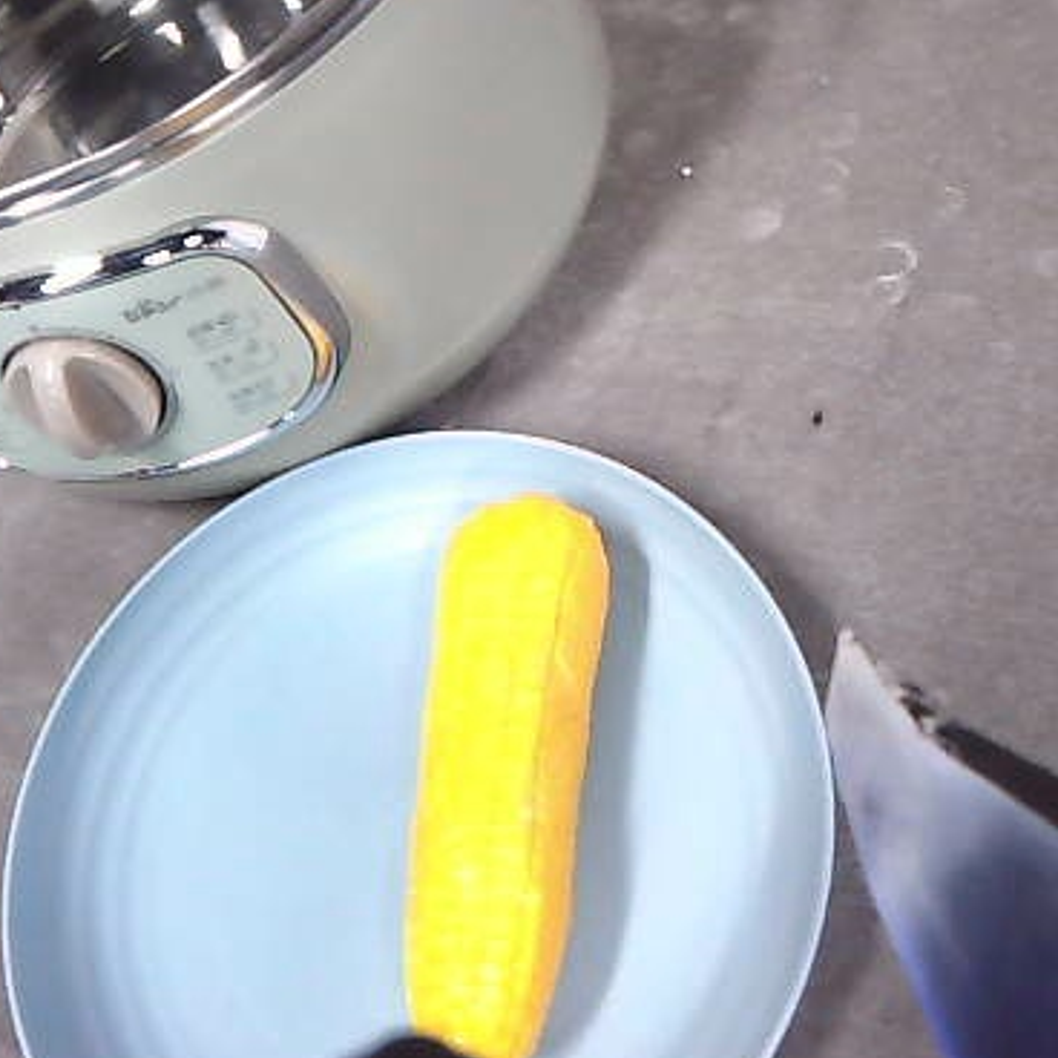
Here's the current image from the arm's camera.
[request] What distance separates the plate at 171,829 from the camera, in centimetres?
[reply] About 33.8 cm from the camera.
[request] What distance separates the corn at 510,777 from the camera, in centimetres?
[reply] About 27.8 cm from the camera.
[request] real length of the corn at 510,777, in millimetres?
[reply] 123 mm, roughly.
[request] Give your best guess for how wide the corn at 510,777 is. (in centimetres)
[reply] 3.6 cm, roughly.
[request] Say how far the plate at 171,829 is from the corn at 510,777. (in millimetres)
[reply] approx 107 mm
